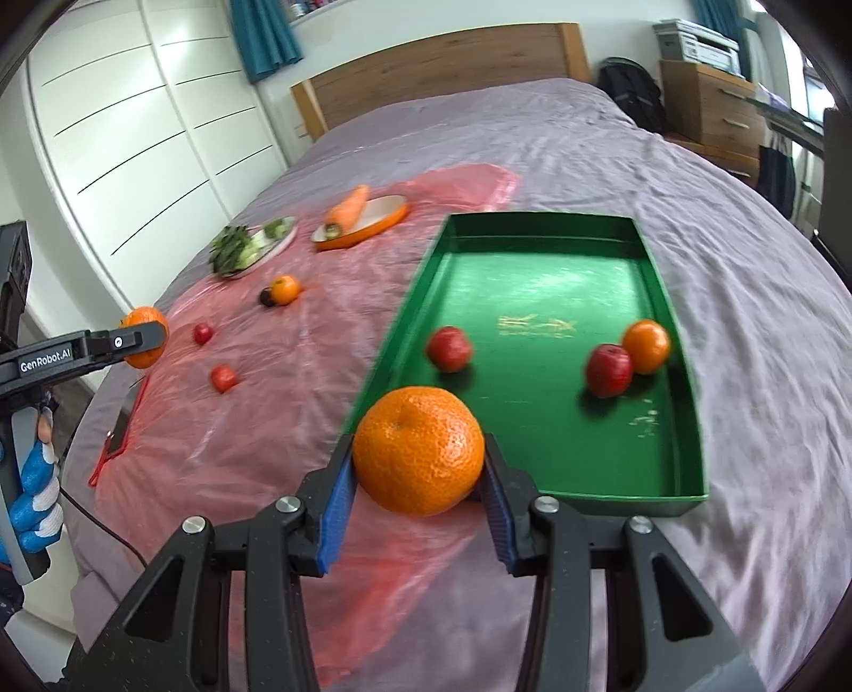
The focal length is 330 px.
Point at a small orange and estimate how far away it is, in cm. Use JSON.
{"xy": [418, 447], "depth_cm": 9.1}
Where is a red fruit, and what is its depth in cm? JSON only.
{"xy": [607, 368], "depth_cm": 17.9}
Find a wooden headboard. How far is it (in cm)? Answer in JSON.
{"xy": [394, 85], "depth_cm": 124.6}
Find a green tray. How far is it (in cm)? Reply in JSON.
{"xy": [537, 287], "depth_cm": 28.5}
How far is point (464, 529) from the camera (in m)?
0.16
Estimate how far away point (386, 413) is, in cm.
10.0
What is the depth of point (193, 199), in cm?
108.3
